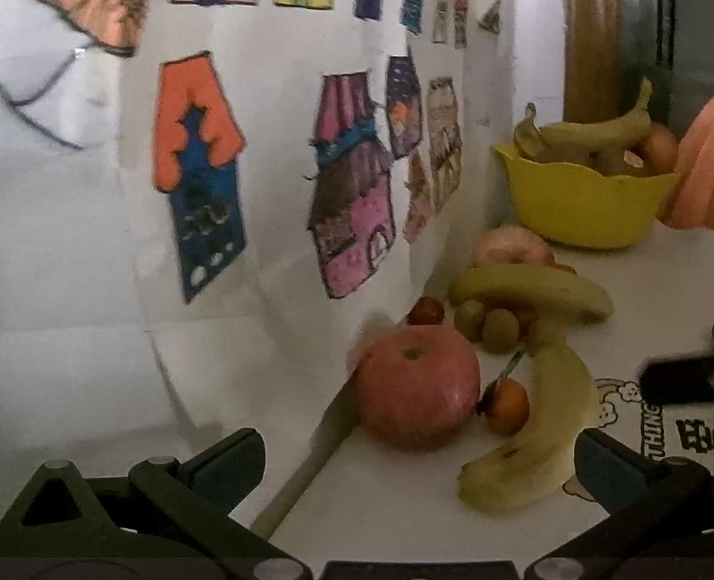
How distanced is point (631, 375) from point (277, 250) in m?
0.252

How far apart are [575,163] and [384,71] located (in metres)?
0.275

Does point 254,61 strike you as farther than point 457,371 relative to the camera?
No

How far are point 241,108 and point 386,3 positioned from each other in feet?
0.403

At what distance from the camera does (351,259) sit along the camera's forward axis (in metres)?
0.251

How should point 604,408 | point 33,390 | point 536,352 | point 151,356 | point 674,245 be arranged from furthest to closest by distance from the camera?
point 674,245 > point 536,352 > point 604,408 > point 151,356 > point 33,390

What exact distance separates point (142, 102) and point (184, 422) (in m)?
0.108

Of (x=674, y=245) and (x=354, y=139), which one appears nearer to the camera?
(x=354, y=139)

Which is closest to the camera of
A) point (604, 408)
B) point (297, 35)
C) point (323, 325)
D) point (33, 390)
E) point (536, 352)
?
point (33, 390)

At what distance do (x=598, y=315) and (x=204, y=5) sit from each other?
0.338 metres

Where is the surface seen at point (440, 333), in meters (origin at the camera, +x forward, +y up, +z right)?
(0.256, -0.024, 0.045)

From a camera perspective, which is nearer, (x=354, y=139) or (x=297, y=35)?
(x=297, y=35)

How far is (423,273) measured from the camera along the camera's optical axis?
13.43 inches

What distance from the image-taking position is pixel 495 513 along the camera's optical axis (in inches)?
8.10

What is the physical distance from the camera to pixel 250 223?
18.2 centimetres

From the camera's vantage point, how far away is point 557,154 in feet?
1.465

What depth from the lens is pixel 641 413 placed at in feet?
0.834

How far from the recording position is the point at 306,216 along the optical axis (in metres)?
0.213

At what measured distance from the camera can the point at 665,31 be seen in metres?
0.616

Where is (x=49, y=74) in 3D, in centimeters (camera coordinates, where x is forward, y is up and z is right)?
(9.7, 5.6, -8.2)

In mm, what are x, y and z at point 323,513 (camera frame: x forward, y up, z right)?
(215, -107, -18)

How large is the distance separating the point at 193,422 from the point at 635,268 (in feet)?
1.487

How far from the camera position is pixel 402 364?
242 mm
